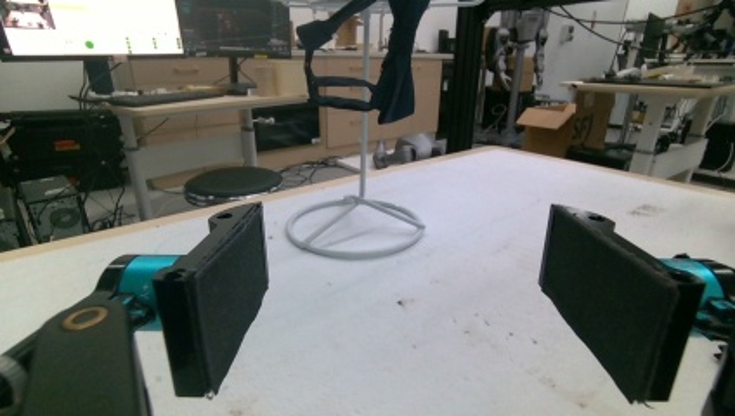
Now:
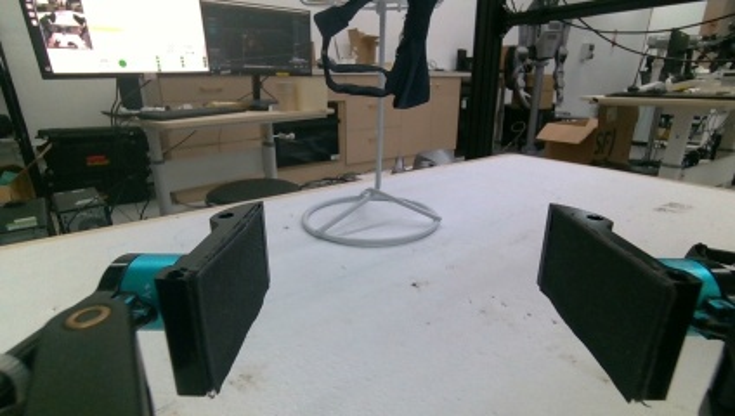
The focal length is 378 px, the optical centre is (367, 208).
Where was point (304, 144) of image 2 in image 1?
[284, 127]
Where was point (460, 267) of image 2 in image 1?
[444, 282]
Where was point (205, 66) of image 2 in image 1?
[179, 48]
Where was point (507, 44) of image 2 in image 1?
[488, 25]
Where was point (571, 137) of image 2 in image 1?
[550, 123]
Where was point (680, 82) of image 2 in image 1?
[655, 68]
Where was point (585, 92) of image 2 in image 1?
[564, 77]
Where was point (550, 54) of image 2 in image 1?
[531, 37]
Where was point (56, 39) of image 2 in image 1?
[14, 17]
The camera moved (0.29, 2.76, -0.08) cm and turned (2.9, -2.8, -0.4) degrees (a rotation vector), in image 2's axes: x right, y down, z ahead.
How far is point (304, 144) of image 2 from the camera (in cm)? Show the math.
Match in image 1: (284, 127)
Lens distortion: small
Corrected for the turn = (284, 127) rotated by (-2.9, 2.8, 0.4) degrees = (304, 147)
Parallax in y = 147 − 144 = 3 px, too small to triangulate
Depth ≈ 292.9 cm
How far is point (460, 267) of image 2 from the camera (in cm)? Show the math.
Match in image 1: (444, 282)
Lens distortion: small
Corrected for the turn = (444, 282) rotated by (-2.9, 2.8, 0.4) degrees = (464, 304)
Parallax in y = 304 − 267 = 37 px
Pixels from centre = 304 − 208 = 96 px
Depth = (focal length × move down − pixels from centre × move ahead) / parallax = (378 × 2.76 − 96 × (-0.08)) / 37 = (1043.28 − (-7.68)) / 37 = 1050.96 / 37 = 28.4 cm
